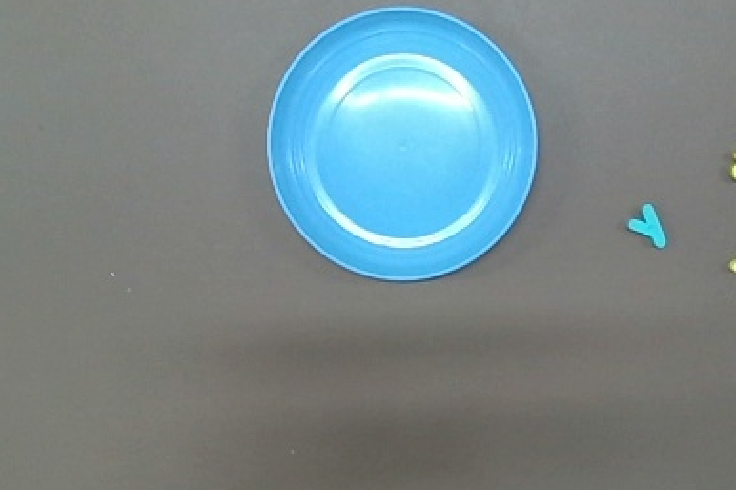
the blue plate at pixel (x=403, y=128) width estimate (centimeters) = 20
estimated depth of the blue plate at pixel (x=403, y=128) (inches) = 22
